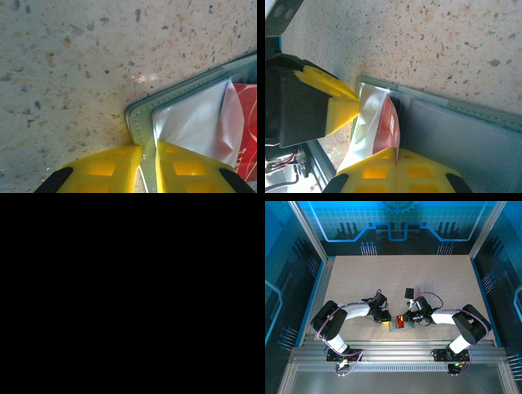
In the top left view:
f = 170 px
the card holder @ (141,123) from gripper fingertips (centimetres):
2.2
